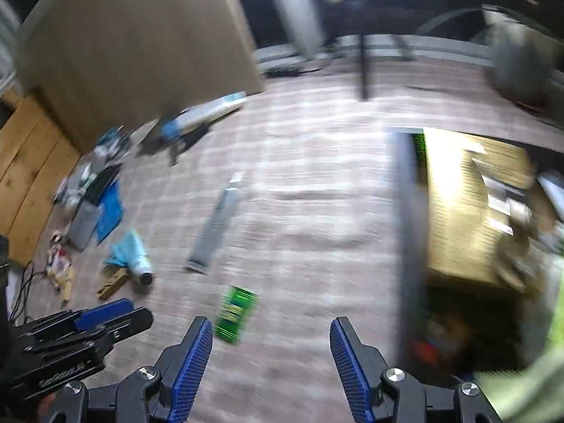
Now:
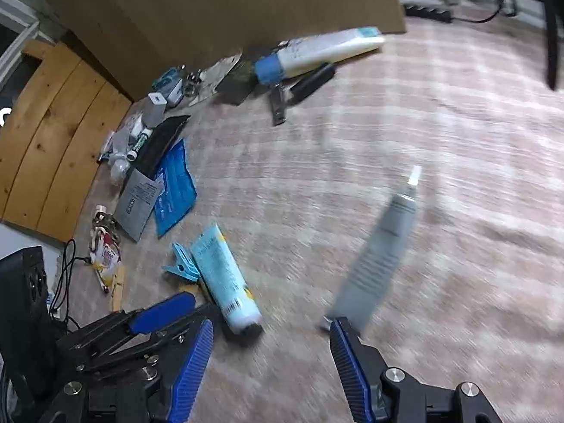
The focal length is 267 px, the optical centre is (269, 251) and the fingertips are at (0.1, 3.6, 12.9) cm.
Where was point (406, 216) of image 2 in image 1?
[228, 197]
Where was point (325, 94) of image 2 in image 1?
[202, 143]
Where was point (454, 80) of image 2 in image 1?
[283, 118]
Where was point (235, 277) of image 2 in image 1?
[140, 250]
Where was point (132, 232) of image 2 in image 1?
[80, 244]
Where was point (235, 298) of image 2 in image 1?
[138, 260]
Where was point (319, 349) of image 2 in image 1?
[184, 280]
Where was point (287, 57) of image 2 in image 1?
[182, 121]
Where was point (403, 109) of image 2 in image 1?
[244, 144]
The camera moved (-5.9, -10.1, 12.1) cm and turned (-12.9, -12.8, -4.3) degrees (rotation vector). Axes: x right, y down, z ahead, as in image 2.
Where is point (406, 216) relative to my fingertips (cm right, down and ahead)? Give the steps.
Same point in image 1: (228, 197)
Lens distortion: too large to triangulate
Depth ≈ 14.9 cm
Right of the camera ≈ 8.5 cm
Down from the camera ≈ -2.2 cm
Offset = (right, down, depth) − fingertips = (8.5, -2.2, 14.9) − (0.1, 3.6, 12.9) = (8.4, -5.8, 2.0) cm
Between the fingers? no
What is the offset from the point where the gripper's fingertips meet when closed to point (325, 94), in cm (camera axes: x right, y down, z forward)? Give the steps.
Same point in image 1: (202, 143)
Lens distortion: too large to triangulate
Depth ≈ 21.9 cm
Right of the camera ≈ 5.4 cm
Down from the camera ≈ -15.0 cm
Offset = (right, down, depth) − fingertips = (5.4, -15.0, 21.9) − (0.1, 3.6, 12.9) = (5.3, -18.6, 9.0) cm
Between the fingers? no
